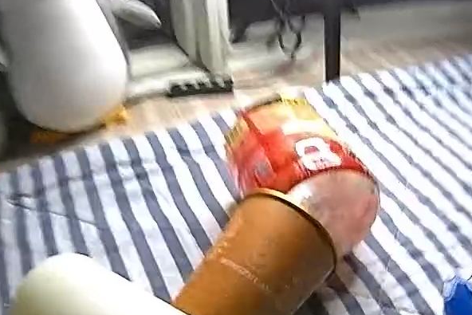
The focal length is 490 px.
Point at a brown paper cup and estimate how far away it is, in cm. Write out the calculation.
Location: (271, 256)
Edge pixels: (216, 242), (303, 302)
Apparent size = √((303 − 216)² + (302 − 242)²) = 106 px
Physical size ≈ 6.1 cm
Distance = focal length × physical size / apparent size = 490 × 6.1 / 106 = 28.2 cm
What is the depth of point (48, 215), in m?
0.386
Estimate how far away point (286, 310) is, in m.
0.273
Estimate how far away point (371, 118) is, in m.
0.458
